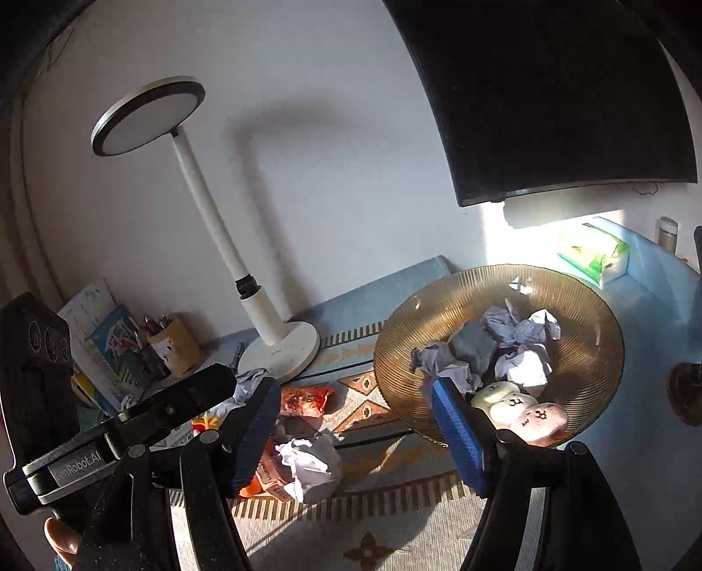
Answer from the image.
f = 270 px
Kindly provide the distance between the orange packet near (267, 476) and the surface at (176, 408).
171 mm
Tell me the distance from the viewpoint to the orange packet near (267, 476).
218 mm
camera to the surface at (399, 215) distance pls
439 mm
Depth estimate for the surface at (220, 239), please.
379 mm
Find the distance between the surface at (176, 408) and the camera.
94 mm
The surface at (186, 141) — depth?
291 mm
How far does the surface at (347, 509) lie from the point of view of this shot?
209 mm
